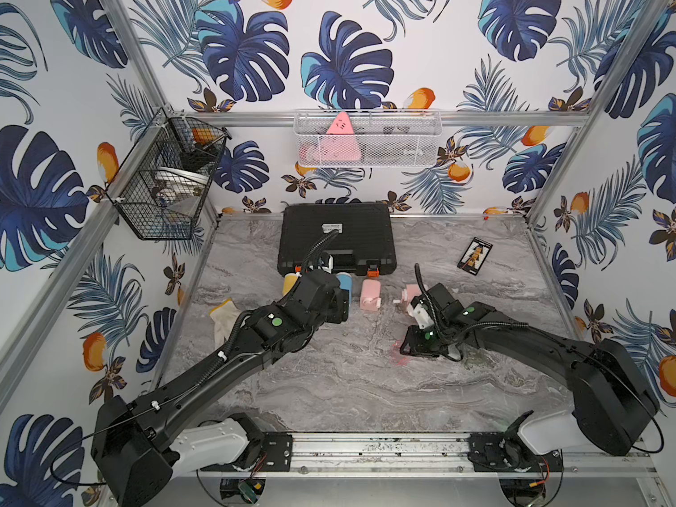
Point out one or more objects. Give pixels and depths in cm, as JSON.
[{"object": "black wire basket", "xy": [160, 192], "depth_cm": 85.0}, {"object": "aluminium front rail", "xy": [323, 454], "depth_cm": 77.3}, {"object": "black plastic tool case", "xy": [306, 230], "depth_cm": 110.3}, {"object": "white wire mesh basket", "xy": [326, 137], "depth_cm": 93.4}, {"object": "pink triangular object", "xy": [340, 144], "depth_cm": 92.1}]
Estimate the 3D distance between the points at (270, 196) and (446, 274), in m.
0.685
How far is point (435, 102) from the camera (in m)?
0.932
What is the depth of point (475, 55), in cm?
83.3
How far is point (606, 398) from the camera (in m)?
0.433
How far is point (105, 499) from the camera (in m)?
0.707
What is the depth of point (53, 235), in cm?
60.3
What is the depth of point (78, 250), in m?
0.630
